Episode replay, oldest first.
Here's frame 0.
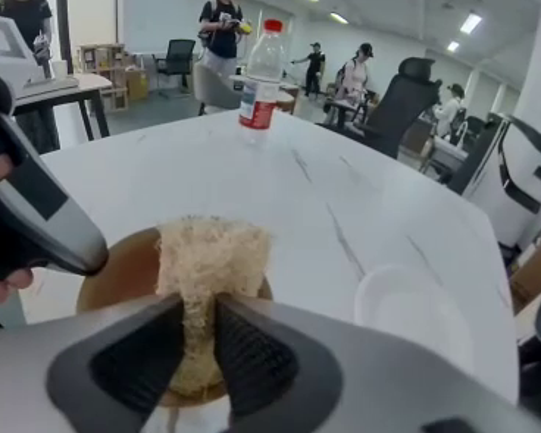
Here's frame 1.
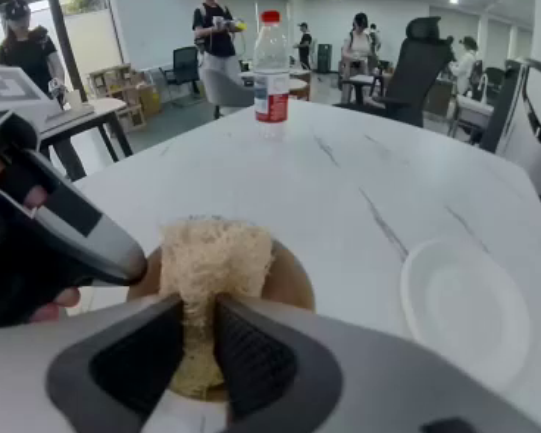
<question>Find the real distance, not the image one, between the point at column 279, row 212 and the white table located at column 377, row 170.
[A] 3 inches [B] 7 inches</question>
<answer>[B]</answer>
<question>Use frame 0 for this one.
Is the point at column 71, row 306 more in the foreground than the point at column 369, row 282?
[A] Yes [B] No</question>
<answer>[A]</answer>
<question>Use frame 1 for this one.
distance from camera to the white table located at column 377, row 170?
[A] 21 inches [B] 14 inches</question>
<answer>[B]</answer>
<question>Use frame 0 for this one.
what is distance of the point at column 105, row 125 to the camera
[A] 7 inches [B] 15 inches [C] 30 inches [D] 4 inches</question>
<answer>[C]</answer>
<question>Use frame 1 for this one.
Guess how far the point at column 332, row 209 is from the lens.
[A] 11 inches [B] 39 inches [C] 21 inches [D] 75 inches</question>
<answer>[A]</answer>
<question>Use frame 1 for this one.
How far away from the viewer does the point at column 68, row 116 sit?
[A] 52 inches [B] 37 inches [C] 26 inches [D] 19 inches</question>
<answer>[C]</answer>
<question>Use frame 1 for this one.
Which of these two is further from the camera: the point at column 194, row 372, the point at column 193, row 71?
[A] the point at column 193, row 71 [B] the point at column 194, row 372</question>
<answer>[A]</answer>
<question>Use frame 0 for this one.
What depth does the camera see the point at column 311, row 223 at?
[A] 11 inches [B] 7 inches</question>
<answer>[A]</answer>
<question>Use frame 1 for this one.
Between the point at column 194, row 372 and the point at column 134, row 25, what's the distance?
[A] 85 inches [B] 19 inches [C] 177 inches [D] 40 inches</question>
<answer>[C]</answer>
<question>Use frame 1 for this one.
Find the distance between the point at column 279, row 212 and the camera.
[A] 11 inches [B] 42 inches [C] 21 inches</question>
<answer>[A]</answer>
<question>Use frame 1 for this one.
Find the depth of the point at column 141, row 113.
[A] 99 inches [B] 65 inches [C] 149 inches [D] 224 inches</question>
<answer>[A]</answer>
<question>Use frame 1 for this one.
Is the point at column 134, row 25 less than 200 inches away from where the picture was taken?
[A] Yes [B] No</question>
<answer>[A]</answer>
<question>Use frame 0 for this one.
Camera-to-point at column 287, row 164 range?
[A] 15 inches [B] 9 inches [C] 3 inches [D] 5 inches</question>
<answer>[A]</answer>
